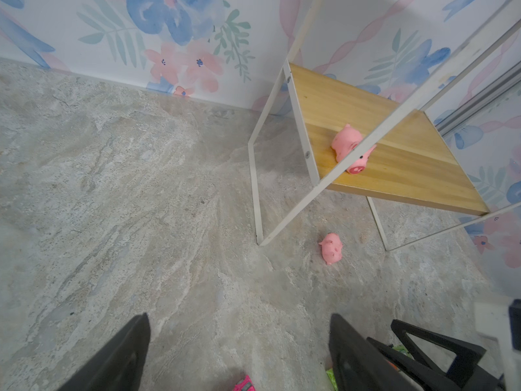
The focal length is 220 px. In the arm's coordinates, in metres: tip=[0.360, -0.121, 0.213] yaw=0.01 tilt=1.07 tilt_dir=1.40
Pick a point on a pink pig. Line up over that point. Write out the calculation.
Pink pig: at (330, 245)
Spot straight below the gripper: (181, 343)
Error right in the image: about 0.224 m
Error up in the image: about 0.128 m
Image right, in the arm's axes = (cos(yaw), sin(yaw)) = (cos(0.01), sin(0.01)) = (1.000, 0.010)
Image up, in the arm's axes = (-sin(yaw), cos(yaw)) = (-0.010, 1.000)
Move = error right * image right + error up * image up = 0.224 * (1.000, 0.010) + 0.128 * (-0.010, 1.000) = (0.223, 0.130) m
Goal = tip + move = (0.360, -0.121) + (0.223, 0.130) = (0.583, 0.009) m
Distance to move = sqrt(0.223^2 + 0.130^2) = 0.258 m
Lined up to begin with (within 0.02 m)? 0.258 >= 0.02, so no
